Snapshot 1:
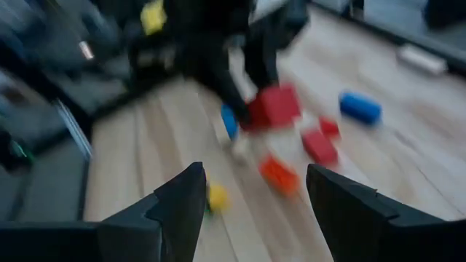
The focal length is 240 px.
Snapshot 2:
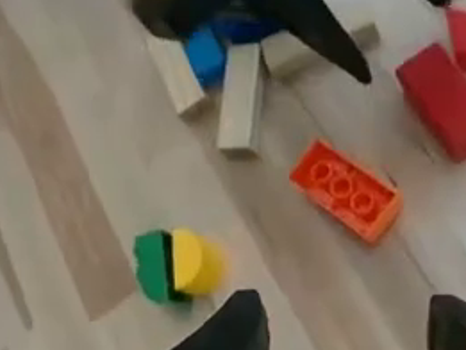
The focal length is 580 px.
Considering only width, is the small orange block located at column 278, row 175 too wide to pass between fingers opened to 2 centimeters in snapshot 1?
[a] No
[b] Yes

b

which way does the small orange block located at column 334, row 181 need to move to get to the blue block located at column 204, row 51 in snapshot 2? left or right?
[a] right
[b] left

b

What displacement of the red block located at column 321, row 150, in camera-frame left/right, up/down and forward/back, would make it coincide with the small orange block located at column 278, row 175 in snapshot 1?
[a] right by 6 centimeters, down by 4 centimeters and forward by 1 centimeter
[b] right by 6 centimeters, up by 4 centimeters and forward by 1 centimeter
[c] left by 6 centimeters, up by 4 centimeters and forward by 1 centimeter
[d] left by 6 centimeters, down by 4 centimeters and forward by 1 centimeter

d

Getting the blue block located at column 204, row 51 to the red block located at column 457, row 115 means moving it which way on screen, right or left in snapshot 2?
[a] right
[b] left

a

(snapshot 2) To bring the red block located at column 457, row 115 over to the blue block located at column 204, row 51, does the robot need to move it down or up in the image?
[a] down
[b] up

b

